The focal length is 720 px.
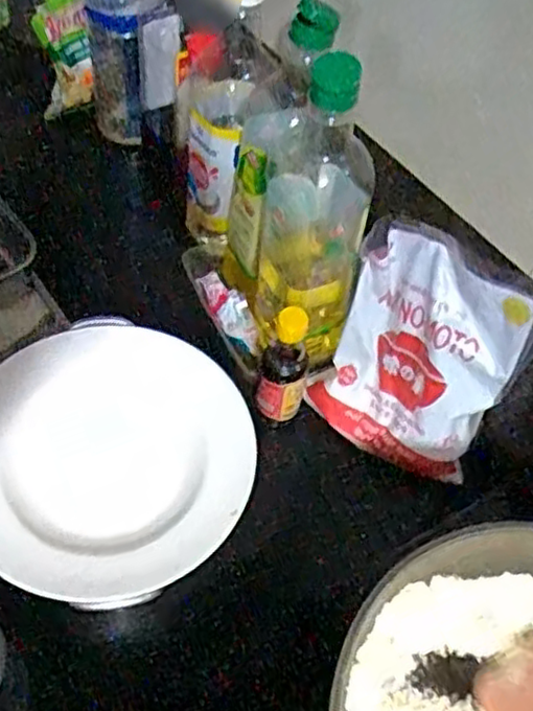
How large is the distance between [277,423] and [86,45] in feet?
1.638

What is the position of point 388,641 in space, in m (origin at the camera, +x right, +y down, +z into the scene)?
(0.068, 0.162, 0.419)

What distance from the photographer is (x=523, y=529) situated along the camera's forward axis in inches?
16.94

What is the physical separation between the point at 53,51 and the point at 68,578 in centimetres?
63.2

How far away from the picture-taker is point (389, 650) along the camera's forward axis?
41.9cm

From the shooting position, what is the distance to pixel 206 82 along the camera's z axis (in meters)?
0.681

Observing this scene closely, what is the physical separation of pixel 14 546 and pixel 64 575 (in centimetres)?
3.9

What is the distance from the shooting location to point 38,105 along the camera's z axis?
90.3cm

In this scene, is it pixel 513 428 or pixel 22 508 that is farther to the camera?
pixel 513 428

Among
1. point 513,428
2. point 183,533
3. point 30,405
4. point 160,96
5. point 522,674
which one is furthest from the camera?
point 160,96

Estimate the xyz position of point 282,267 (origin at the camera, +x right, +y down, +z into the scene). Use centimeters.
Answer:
(1.4, -7.9, 64.9)

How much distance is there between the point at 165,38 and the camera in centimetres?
73.3

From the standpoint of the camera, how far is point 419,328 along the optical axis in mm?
595

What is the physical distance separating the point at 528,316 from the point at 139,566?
32.1 centimetres

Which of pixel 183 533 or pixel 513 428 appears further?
pixel 513 428

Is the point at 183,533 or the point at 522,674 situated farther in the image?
the point at 183,533

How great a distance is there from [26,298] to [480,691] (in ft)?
1.628

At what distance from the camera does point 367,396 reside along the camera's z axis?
0.642 metres

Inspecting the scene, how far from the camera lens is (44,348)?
56.5cm

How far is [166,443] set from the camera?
0.539 metres

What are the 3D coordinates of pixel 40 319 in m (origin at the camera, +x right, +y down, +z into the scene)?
(-0.222, -0.035, 0.690)

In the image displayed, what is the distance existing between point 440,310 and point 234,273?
0.904 ft

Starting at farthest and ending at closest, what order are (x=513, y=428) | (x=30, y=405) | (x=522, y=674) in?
(x=513, y=428)
(x=30, y=405)
(x=522, y=674)
